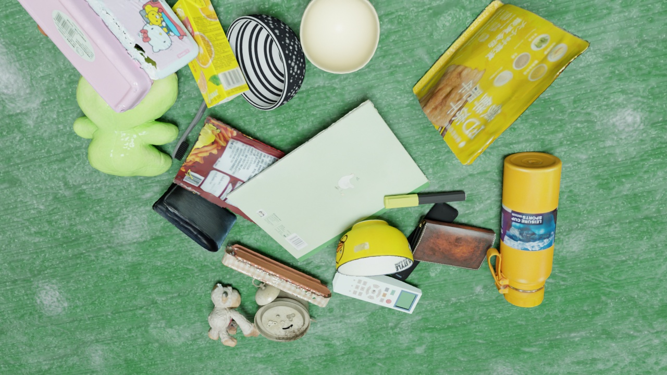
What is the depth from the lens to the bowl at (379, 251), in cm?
73.3
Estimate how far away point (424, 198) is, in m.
0.716
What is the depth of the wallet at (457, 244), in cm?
74.7
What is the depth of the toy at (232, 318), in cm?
82.0
